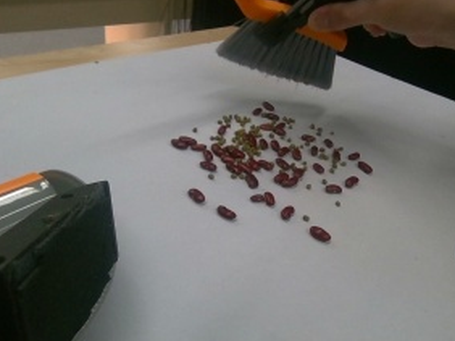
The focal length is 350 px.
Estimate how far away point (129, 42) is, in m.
0.558
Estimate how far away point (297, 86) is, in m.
0.487
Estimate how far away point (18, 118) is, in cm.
30.7
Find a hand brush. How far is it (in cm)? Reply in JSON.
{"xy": [275, 46], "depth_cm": 37.0}
